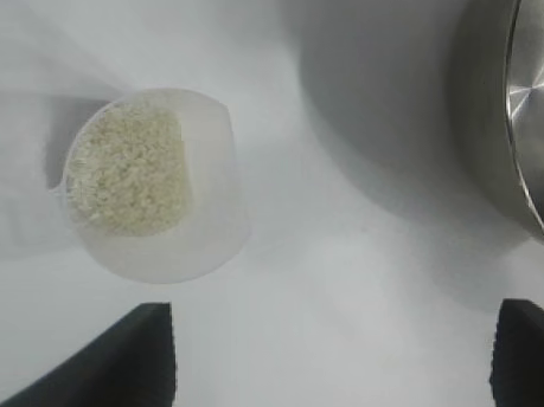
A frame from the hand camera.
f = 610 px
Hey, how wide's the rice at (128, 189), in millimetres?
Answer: About 54 mm, judging by the image.
